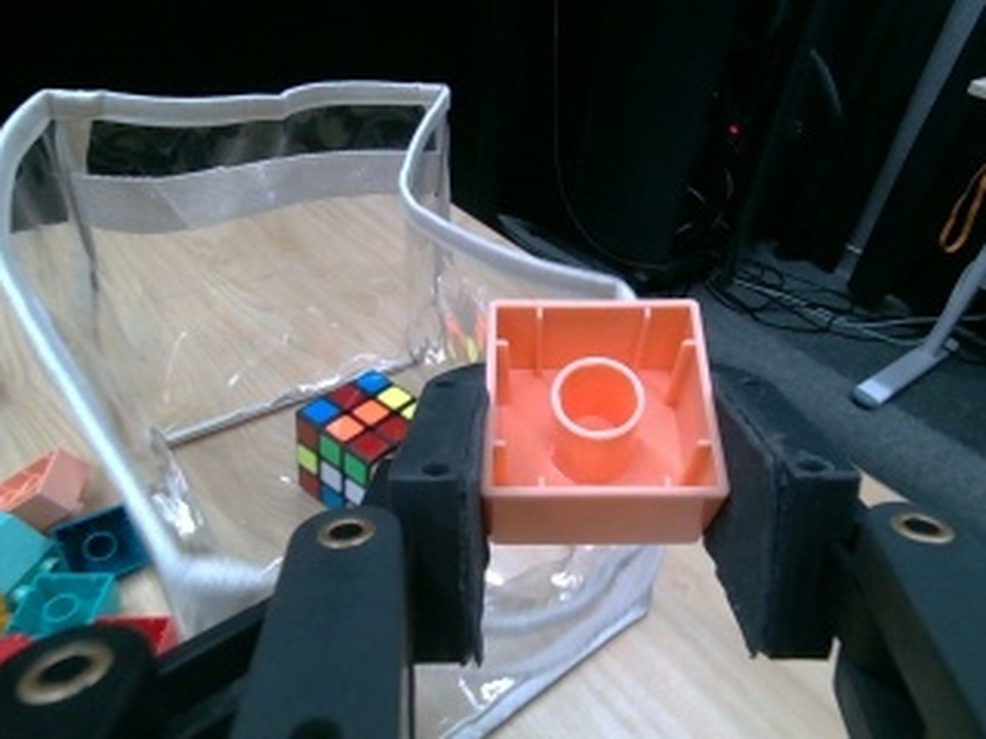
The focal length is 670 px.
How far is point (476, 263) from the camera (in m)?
0.234
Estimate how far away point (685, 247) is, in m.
1.922
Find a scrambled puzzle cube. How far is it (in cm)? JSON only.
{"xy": [352, 423], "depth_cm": 34.9}
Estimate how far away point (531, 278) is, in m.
0.221
